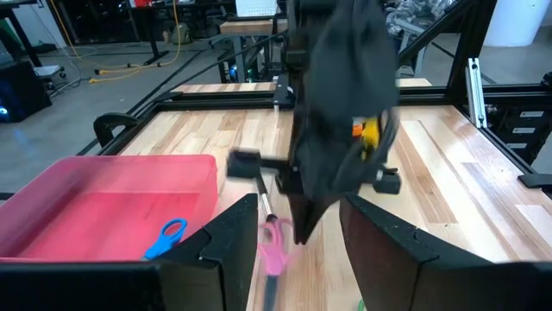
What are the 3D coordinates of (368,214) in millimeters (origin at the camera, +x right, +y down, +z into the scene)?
(27, 17, 84)

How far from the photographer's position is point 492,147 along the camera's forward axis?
50.2 centimetres

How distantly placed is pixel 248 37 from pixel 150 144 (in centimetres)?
163.9

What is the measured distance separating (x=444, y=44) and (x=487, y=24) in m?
3.769

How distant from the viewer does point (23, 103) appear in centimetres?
291.8

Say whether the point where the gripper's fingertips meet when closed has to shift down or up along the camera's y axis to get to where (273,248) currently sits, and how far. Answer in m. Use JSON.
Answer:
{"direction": "down", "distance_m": 0.094}

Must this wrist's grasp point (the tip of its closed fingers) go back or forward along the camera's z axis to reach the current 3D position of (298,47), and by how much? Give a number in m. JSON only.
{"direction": "forward", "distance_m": 0.125}

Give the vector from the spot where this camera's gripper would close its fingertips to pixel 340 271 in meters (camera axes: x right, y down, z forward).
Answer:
(0.061, 0.111, 0.210)

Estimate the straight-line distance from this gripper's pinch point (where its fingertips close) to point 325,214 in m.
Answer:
0.296

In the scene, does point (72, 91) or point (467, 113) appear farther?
point (72, 91)

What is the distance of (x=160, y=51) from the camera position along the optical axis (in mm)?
4525

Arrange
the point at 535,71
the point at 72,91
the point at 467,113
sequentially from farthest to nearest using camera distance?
the point at 72,91
the point at 535,71
the point at 467,113

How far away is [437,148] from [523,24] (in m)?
4.298

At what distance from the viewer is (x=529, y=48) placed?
3.481 meters

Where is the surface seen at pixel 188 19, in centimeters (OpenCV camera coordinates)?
(-146.2, -226.8, 454.0)

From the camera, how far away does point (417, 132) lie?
1.839 feet

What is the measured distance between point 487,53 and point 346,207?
14.503 feet

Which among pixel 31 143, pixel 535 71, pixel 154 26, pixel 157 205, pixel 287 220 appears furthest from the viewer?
pixel 154 26

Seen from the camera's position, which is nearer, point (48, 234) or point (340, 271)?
point (340, 271)

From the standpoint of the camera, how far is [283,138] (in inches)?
22.67

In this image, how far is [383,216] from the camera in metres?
0.082

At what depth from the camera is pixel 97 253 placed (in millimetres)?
360

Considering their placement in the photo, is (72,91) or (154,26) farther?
(154,26)

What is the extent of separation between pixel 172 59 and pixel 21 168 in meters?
2.665

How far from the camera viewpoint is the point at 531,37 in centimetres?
346.9

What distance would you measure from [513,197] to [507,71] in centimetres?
340.2

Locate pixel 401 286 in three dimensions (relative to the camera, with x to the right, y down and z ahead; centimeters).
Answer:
(2.9, 3.0, 6.5)
